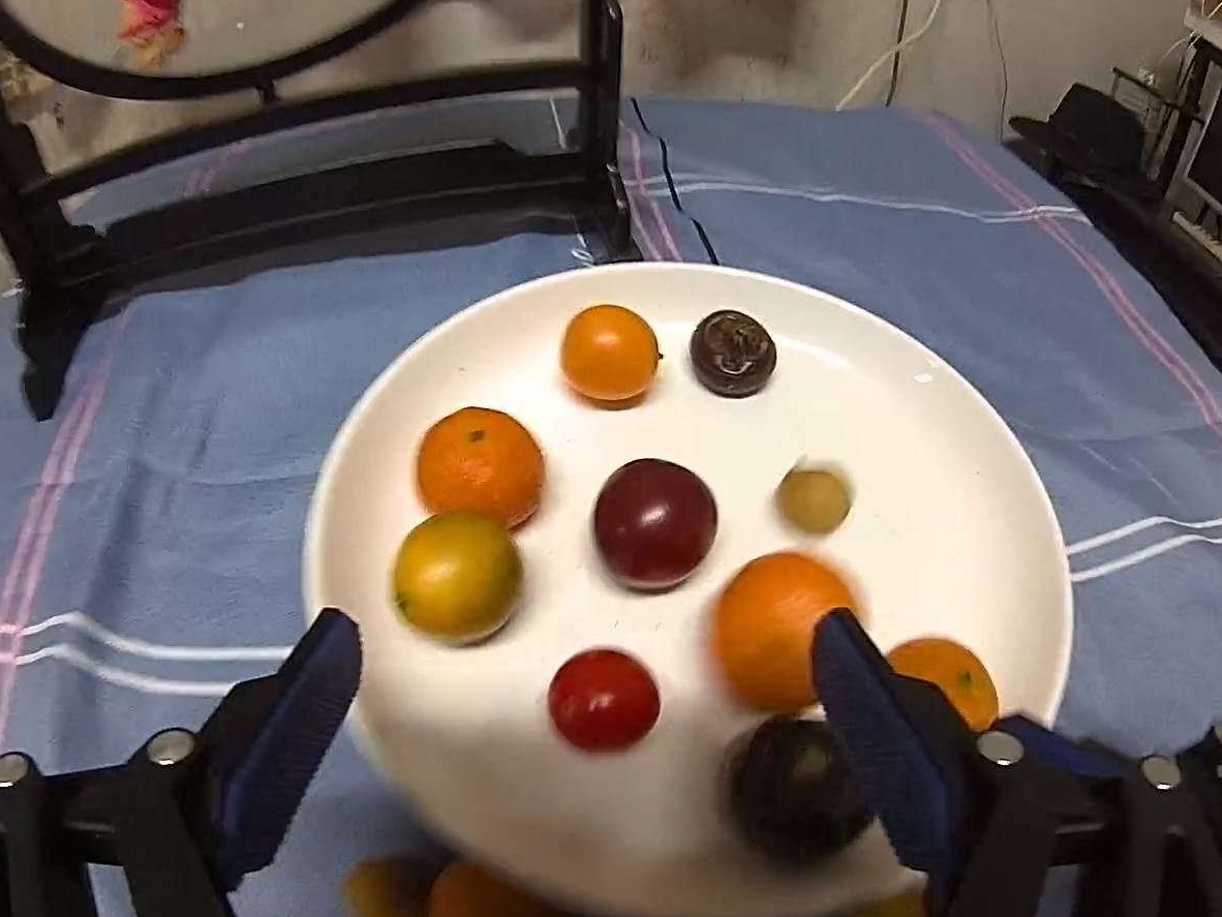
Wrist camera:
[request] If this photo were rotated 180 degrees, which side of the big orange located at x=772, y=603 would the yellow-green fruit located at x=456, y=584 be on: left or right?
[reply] right
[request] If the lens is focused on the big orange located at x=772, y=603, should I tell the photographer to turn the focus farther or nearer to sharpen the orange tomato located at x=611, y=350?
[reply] farther
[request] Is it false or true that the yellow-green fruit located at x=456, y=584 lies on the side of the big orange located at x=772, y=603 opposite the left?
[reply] false
